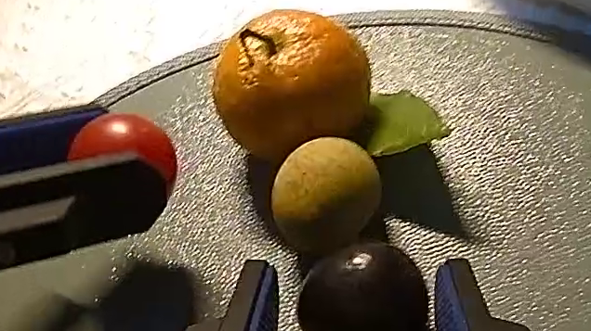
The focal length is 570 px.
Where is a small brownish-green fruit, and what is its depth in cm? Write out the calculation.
Pixel: (328, 190)
Edge pixels: (272, 211), (378, 176)
Span in the image = sqrt((378 - 272)**2 + (211 - 176)**2) = 112 px
Physical span ~ 2.6 cm
Depth = focal length * physical span / span in the image = 570 * 2.6 / 112 = 13.2 cm
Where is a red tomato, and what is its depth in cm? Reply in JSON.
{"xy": [117, 132], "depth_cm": 12.6}
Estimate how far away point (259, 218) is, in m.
0.155
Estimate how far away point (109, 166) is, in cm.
11.0
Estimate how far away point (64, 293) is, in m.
0.149
